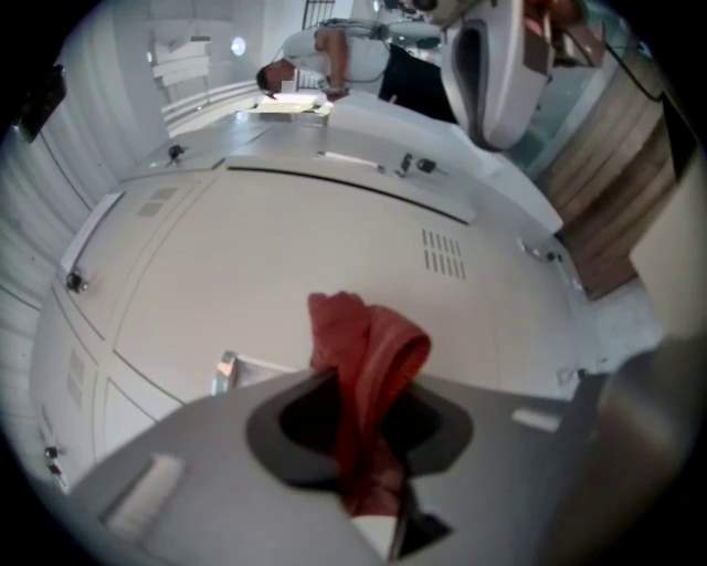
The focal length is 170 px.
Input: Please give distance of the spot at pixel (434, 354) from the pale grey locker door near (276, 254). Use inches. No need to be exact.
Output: 7
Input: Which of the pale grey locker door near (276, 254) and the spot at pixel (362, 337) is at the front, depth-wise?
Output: spot at pixel (362, 337)
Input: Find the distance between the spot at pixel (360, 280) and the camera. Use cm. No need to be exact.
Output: 15
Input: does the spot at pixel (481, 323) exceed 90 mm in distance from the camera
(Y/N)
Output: Y
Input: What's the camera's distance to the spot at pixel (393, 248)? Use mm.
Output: 179
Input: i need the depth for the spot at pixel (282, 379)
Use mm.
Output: 74
